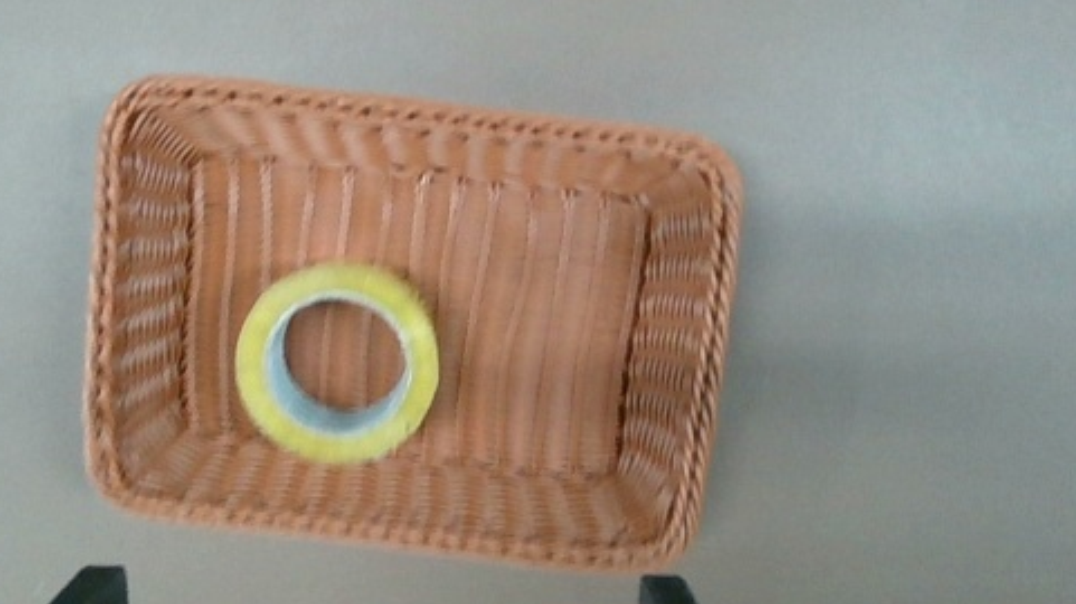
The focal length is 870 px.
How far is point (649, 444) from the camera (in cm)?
51.2
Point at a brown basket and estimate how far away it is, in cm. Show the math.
Position in the image: (564, 249)
Edge pixels: (93, 286), (721, 362)
Apparent size = √((721 - 93)² + (362 - 286)²) = 633 px
Actual size ≈ 34.4 cm
Distance = focal length × actual size / apparent size = 870 × 34.4 / 633 = 47.3 cm
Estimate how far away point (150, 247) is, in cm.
49.9
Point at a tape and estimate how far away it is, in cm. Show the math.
Position in the image: (307, 428)
Edge pixels: (336, 262), (336, 464)
Apparent size = 464 - 262 = 202 px
Actual size ≈ 11.4 cm
Distance = focal length × actual size / apparent size = 870 × 11.4 / 202 = 49.1 cm
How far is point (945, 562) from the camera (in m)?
0.54
